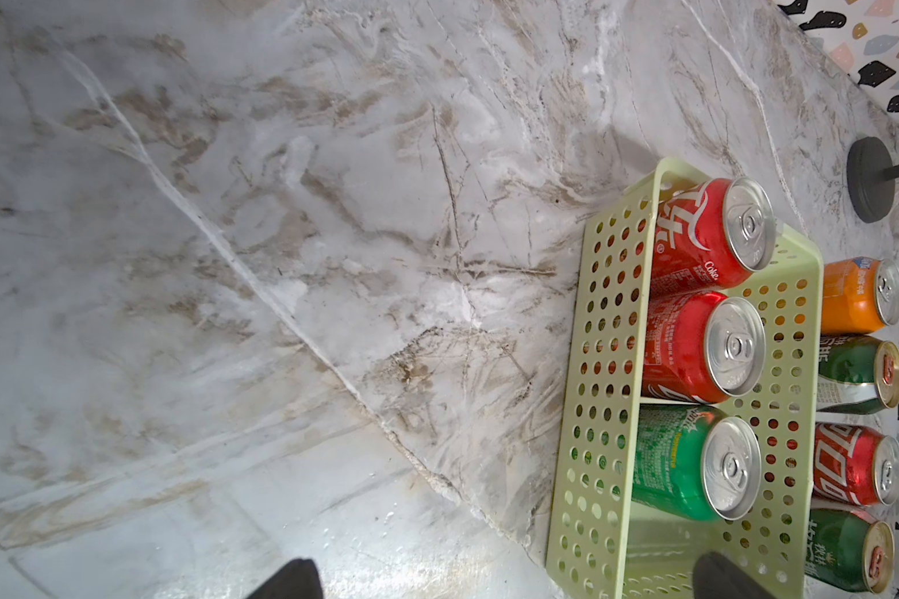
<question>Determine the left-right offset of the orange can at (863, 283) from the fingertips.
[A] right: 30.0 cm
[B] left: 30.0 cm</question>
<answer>A</answer>
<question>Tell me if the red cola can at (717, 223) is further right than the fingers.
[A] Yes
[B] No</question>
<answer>A</answer>
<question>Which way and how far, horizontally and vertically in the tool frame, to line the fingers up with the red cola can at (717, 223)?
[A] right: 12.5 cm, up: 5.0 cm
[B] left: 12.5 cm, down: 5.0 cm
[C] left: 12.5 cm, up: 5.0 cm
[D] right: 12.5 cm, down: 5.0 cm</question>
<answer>A</answer>
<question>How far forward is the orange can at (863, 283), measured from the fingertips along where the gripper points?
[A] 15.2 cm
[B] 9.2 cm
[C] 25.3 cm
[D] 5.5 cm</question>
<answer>C</answer>
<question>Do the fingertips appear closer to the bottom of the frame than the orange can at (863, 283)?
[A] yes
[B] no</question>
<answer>A</answer>
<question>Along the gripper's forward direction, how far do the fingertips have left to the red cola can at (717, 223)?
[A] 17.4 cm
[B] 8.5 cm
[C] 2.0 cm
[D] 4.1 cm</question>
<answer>A</answer>
